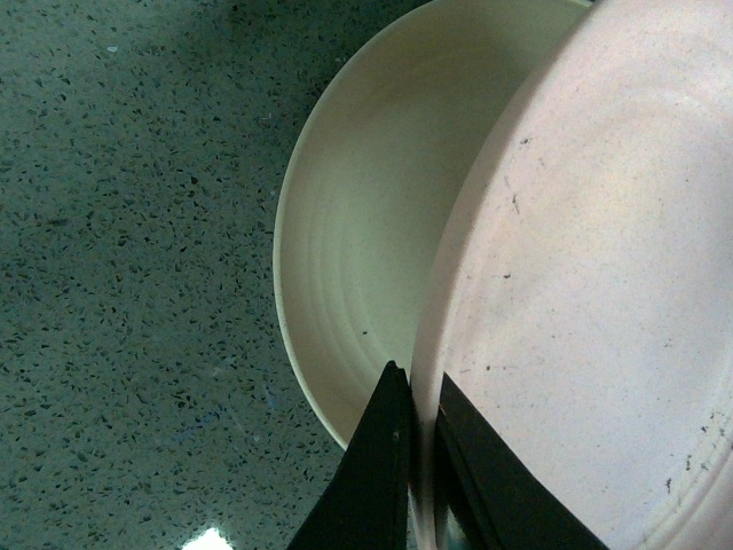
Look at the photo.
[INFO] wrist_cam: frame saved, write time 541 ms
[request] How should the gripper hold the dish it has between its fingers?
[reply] Firmly but gently, by the rim.
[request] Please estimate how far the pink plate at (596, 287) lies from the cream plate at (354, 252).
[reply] From the pink plate at (596, 287) to the cream plate at (354, 252) it is 9.4 cm.
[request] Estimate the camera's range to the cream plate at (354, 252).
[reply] The range from the camera to the cream plate at (354, 252) is 18.8 cm.
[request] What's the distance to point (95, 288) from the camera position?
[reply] Seen from the camera, point (95, 288) lies at a depth of 16.8 cm.
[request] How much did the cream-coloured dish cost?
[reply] Can't tell from a photo.
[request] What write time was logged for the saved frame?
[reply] The logged write time was 541 ms.
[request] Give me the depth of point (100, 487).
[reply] The depth of point (100, 487) is 17.1 cm.
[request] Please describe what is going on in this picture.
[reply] A dark gripper is at the rim of a pale pinkish dish marked with small dark specks. Behind it, a cream-coloured round dish rests on a dark greenish speckled surface. A bright patch of light shows near the bottom edge.
